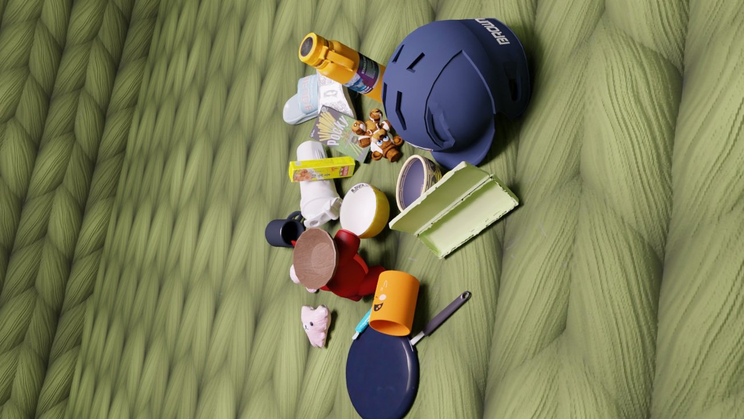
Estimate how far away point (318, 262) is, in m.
1.00
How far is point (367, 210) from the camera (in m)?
1.08
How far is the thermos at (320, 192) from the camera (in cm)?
127.0
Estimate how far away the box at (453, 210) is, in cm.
91.0
